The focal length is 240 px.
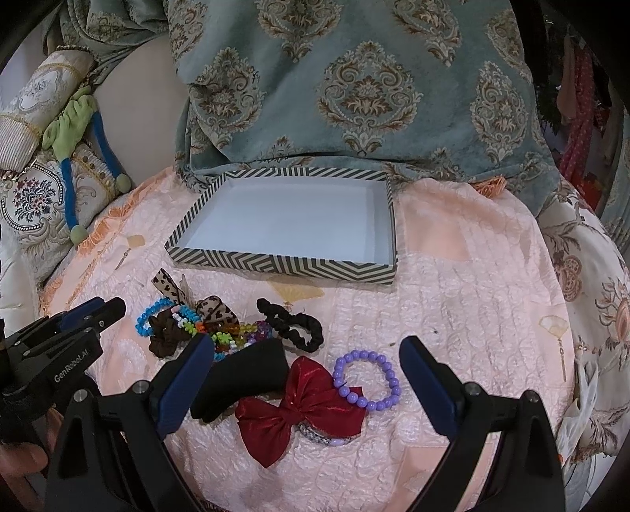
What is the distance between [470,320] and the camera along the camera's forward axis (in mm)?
227

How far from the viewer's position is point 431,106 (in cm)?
34.3

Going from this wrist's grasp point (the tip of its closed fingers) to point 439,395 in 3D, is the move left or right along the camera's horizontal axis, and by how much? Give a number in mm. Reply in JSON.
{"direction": "right", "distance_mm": 47}

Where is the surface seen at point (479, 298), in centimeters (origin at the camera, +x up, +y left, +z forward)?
(-3.7, -22.0, 24.3)

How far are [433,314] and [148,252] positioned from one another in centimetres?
46.8

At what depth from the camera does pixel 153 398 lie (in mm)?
60

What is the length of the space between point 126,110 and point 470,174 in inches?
38.58

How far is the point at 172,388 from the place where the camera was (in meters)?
0.068

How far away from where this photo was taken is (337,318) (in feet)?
0.839

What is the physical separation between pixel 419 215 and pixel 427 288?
14.8cm

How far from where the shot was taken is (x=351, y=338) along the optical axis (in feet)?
0.780

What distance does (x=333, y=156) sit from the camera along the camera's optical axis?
1.474 ft

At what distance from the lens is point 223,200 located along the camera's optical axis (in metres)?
0.438

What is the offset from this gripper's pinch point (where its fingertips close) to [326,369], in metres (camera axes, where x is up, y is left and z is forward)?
(-0.060, -0.020, 0.088)

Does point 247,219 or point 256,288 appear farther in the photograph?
point 247,219

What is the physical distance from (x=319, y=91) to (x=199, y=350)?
0.492 meters

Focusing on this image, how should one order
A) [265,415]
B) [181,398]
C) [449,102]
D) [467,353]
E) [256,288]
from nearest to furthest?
1. [181,398]
2. [265,415]
3. [467,353]
4. [256,288]
5. [449,102]

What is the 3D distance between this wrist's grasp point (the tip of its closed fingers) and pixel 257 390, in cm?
10.2

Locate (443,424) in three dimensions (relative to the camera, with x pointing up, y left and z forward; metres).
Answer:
(-0.055, -0.049, 0.061)

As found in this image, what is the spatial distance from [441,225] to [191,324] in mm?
381

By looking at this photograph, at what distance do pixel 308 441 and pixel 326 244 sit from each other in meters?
0.246

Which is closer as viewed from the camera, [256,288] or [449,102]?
[256,288]

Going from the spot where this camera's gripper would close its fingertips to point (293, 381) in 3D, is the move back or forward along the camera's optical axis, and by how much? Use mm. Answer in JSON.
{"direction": "forward", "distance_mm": 57}

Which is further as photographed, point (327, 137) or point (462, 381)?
point (327, 137)

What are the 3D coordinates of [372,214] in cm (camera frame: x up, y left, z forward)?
(8.7, -10.9, 36.7)

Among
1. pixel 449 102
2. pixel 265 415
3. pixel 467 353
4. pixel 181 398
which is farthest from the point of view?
pixel 449 102

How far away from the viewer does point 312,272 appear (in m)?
0.287
